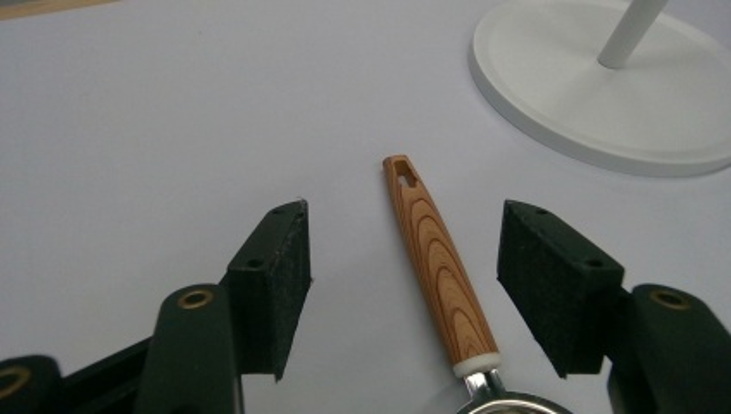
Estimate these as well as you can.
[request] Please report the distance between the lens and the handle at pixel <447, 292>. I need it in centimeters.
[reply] 15.8 centimeters.
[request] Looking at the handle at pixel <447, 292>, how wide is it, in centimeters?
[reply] 2.0 centimeters.
